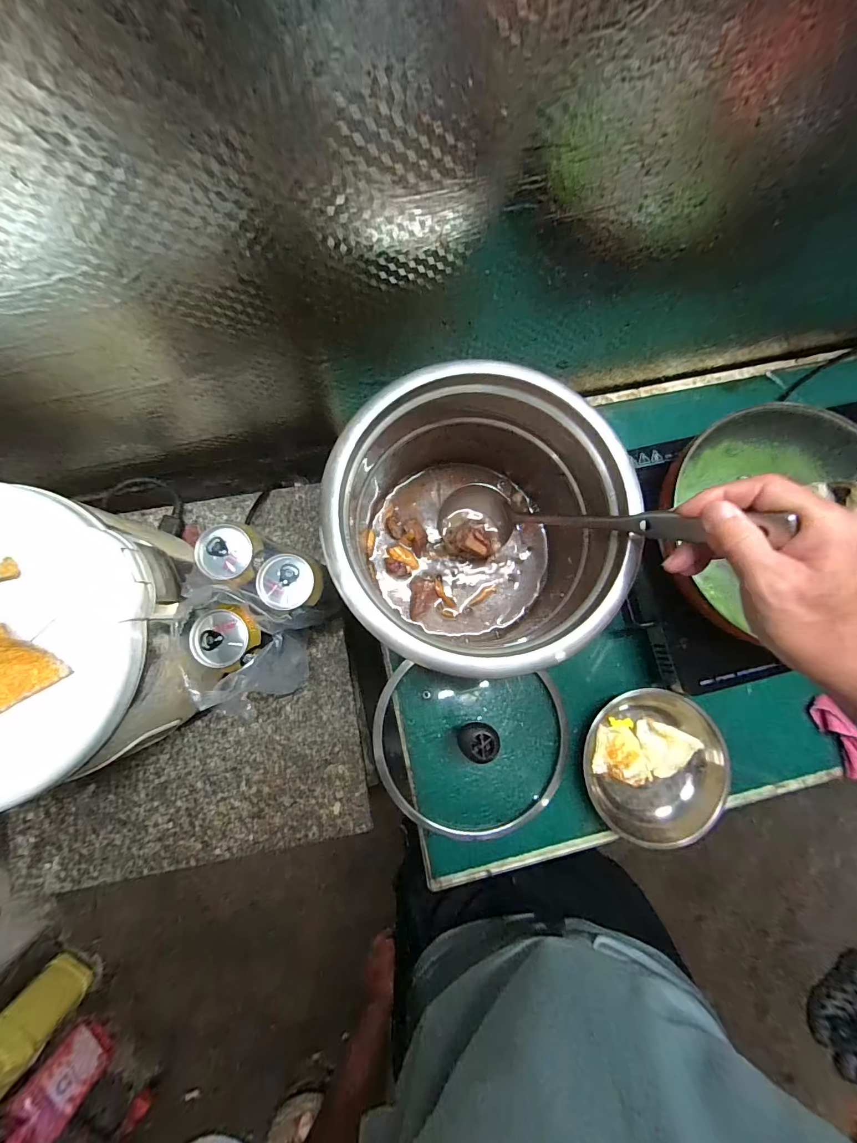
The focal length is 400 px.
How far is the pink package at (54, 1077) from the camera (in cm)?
96.9
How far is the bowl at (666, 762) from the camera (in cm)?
50.2
